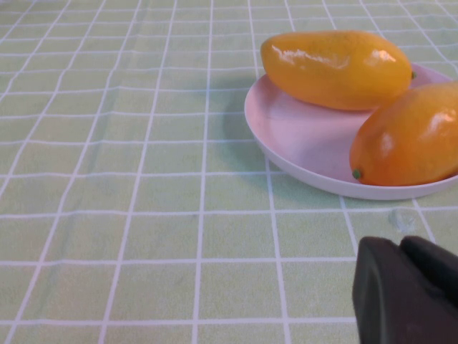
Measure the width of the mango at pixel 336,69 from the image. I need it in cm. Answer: 6.2 centimeters
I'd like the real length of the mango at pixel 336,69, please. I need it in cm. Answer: 11.5 centimeters, roughly.
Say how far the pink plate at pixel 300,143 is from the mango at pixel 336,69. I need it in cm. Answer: It comes to 6.3 centimeters.
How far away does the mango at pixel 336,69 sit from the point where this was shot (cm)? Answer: 33.6 centimeters, roughly.
